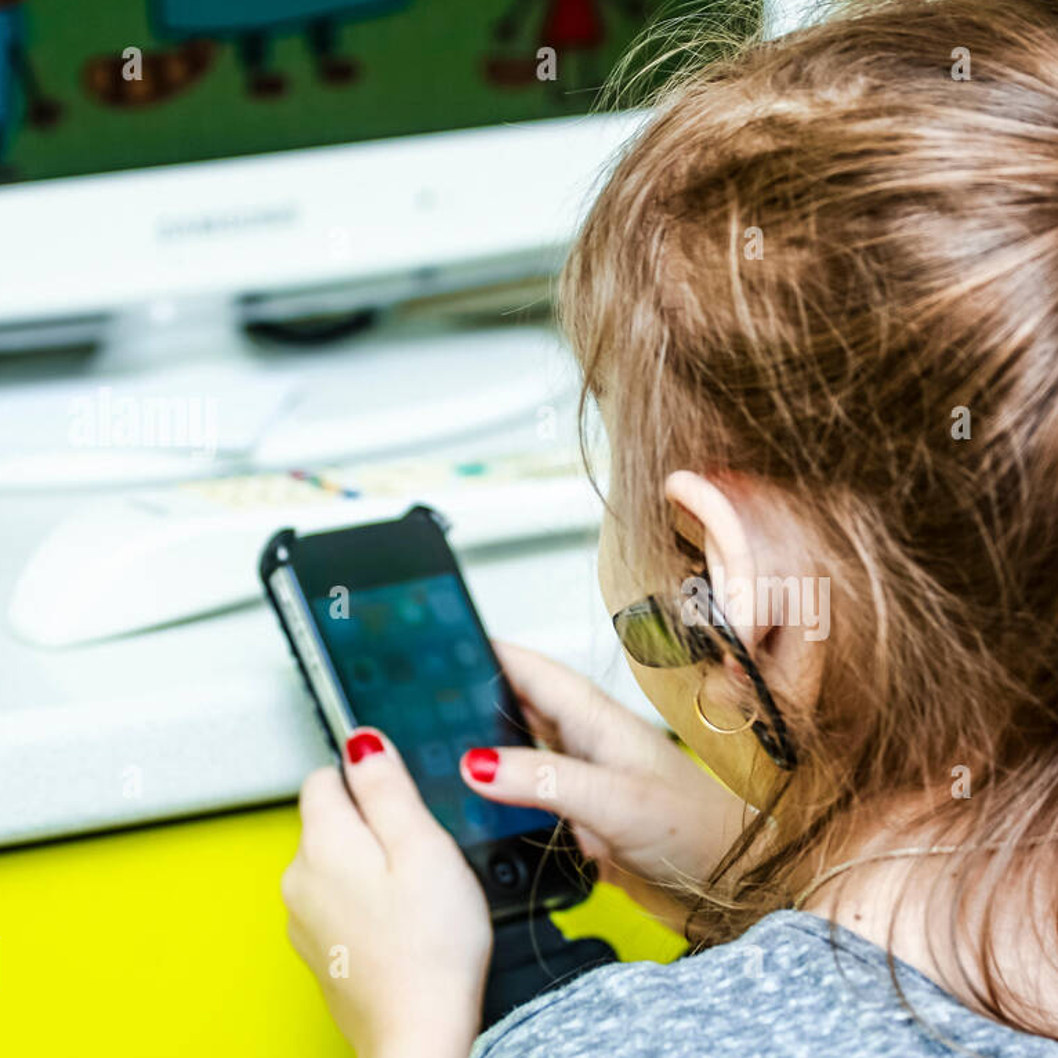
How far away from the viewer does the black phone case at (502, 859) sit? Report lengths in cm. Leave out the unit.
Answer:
66.3
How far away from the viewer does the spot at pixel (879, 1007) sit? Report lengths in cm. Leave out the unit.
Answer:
55.5
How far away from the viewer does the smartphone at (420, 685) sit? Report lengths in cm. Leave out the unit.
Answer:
66.7
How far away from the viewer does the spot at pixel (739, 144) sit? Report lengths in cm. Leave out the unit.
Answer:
59.4
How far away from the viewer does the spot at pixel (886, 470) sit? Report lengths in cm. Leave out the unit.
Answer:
56.9
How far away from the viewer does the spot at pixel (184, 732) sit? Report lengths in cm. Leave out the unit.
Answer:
64.8
